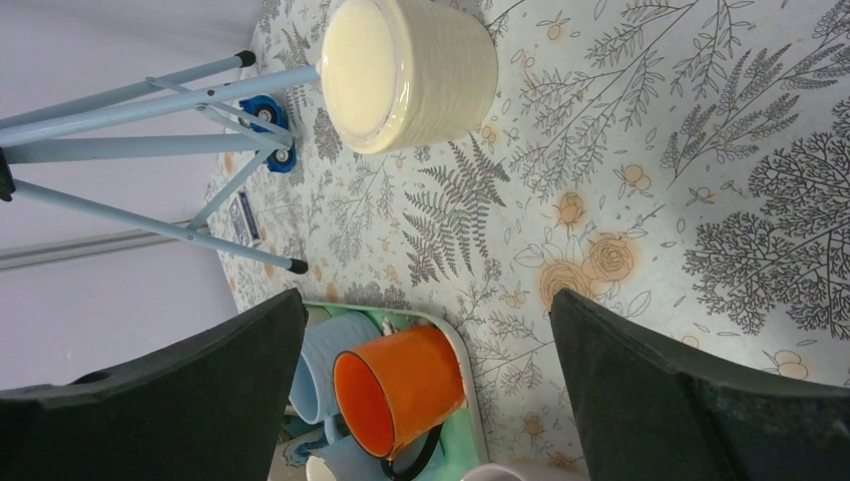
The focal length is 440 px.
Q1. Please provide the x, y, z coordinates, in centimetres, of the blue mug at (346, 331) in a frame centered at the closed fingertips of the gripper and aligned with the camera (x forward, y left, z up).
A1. (29.9, 8.5, -7.0)

